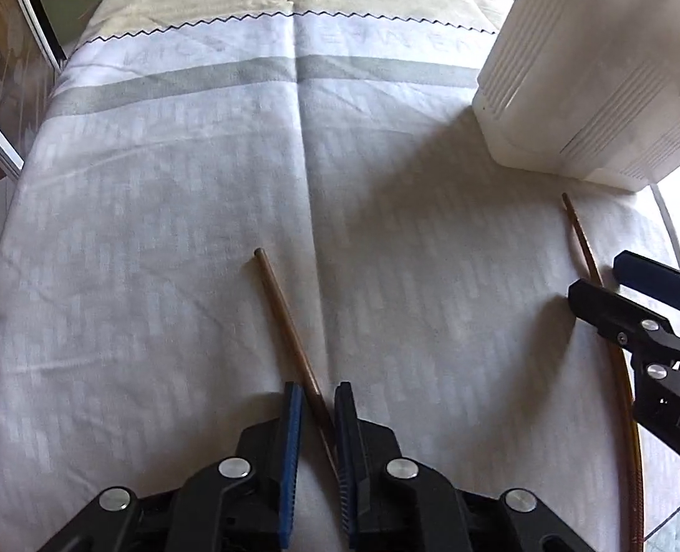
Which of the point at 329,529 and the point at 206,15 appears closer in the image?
the point at 329,529

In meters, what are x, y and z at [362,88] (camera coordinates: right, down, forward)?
(0.013, -0.099, 0.186)

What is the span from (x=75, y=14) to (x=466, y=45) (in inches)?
62.01

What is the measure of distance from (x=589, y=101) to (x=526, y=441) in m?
0.14

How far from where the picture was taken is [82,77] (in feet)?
0.55

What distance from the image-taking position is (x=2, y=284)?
0.12 meters

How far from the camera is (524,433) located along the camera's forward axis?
13.3 centimetres

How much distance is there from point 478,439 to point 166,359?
12.0 cm

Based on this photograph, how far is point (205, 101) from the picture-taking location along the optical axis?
16.9 cm

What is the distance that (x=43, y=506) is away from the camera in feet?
0.31

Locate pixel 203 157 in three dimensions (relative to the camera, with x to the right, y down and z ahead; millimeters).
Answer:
(-59, -53, 157)

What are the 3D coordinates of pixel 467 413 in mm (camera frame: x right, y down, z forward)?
(49, 51, 133)

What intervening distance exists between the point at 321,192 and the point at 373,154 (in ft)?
0.11

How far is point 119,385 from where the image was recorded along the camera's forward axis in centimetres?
11.8

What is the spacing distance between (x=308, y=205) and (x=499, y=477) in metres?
0.13

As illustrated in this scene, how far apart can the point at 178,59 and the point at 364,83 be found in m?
0.11

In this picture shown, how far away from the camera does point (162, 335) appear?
0.13 m

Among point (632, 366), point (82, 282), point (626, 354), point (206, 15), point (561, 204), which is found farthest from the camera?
point (206, 15)

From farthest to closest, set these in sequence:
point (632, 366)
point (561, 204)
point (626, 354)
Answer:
point (561, 204)
point (626, 354)
point (632, 366)

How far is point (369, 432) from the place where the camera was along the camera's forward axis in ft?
0.30

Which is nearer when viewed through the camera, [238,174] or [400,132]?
[238,174]

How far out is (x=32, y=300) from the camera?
0.12 metres

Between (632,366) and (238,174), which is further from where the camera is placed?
(238,174)
